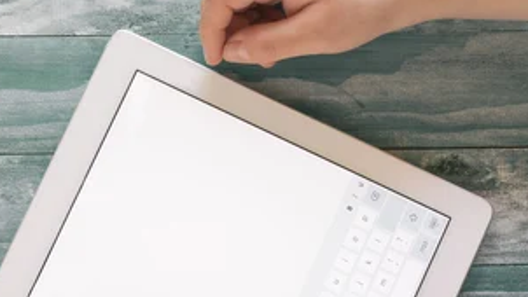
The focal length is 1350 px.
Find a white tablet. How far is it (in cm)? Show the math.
Pixel: (221, 238)
Edge pixels: (18, 234), (476, 248)
Apparent span = √((476 − 18)² + (248 − 234)²) = 458 px
Physical span ≈ 26.4 cm
Distance = focal length × physical span / apparent span = 1350 × 26.4 / 458 = 77.8 cm
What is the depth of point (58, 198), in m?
0.78
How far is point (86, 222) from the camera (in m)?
0.78
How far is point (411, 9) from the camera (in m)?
0.76
